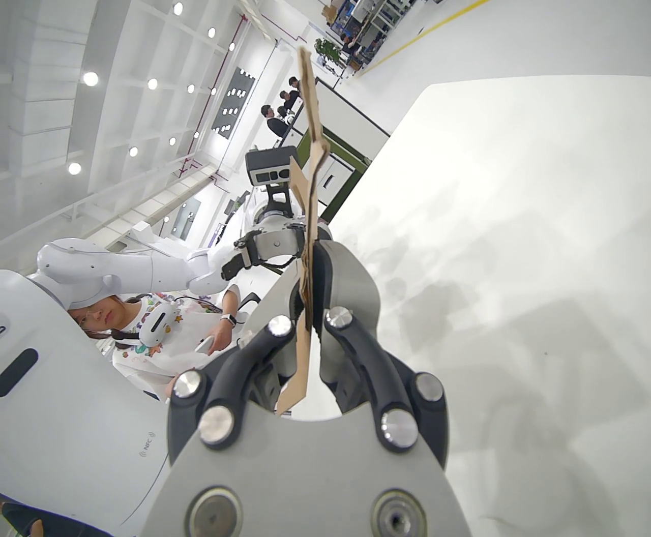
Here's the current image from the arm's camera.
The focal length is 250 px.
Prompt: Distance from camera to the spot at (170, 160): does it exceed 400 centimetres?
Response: yes

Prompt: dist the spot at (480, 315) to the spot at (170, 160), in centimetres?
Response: 753.9

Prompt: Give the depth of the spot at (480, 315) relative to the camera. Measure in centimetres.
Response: 20.9

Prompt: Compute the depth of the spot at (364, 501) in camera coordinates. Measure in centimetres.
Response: 4.6

